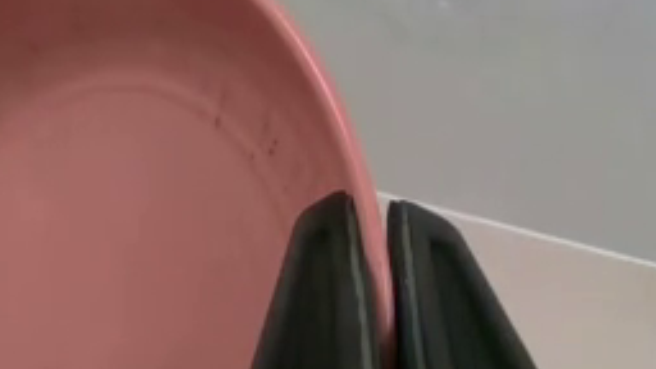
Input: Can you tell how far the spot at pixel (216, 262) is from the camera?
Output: 0.160 m
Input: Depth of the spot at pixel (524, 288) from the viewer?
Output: 0.805 m
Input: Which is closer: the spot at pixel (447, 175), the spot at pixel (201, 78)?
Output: the spot at pixel (201, 78)
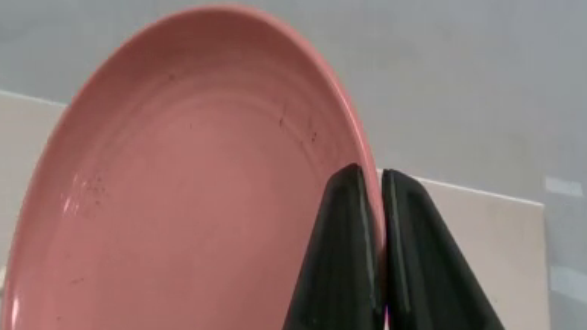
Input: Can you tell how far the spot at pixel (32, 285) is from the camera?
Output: 0.217 m
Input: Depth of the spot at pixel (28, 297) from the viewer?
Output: 0.215 m
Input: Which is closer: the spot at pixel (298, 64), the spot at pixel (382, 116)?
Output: the spot at pixel (298, 64)
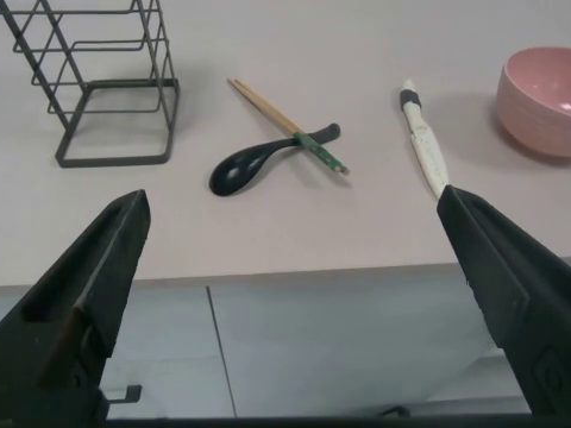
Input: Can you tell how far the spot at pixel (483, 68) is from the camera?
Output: 0.583 m
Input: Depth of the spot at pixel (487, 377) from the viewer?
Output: 1.039 m
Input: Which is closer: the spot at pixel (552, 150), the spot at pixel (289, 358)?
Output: the spot at pixel (552, 150)
